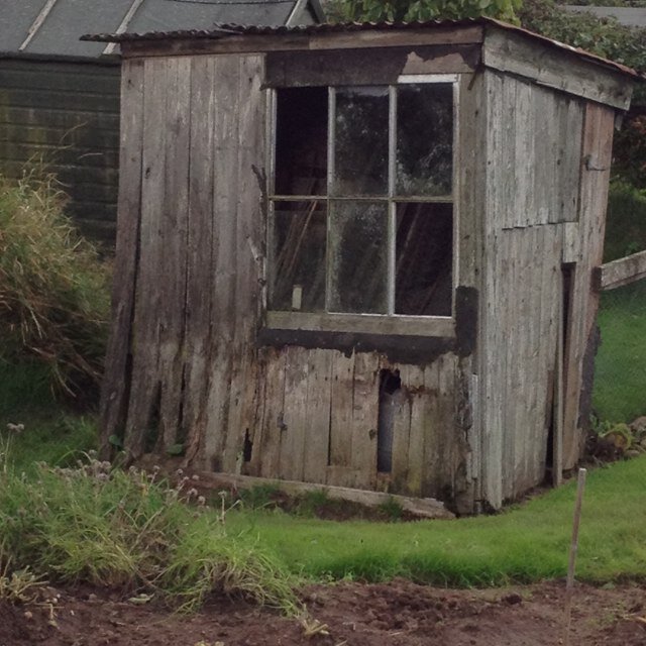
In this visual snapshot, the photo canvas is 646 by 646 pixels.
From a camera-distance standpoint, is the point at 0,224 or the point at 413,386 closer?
the point at 413,386

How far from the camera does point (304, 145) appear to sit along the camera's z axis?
381 inches

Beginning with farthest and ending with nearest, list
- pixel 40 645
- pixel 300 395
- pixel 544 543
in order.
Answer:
1. pixel 300 395
2. pixel 544 543
3. pixel 40 645

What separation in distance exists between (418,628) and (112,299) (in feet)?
14.5

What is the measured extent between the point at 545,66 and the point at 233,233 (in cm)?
242

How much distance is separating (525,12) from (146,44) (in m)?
9.45

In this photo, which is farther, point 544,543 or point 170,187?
point 170,187

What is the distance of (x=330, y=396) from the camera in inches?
348

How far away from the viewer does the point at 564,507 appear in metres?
8.78

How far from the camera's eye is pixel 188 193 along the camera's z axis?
9.19 m

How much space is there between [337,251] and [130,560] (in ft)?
10.9

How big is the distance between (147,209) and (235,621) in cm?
424

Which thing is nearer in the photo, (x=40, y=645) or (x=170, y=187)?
(x=40, y=645)

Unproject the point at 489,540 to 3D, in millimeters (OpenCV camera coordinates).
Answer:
(940, 1231, 7570)

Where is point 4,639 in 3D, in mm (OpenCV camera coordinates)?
(-1268, 1260, 5324)

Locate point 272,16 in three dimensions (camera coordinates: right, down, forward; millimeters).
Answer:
(-505, -3033, 13242)

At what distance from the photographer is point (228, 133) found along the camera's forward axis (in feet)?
29.6

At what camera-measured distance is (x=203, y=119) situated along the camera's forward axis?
909 cm

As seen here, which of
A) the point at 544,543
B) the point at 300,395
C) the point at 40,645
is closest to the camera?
the point at 40,645

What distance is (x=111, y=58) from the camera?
12711 millimetres

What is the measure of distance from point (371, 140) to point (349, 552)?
2.87m

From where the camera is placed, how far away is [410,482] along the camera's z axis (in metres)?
8.65

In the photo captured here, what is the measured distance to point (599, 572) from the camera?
7.22 meters
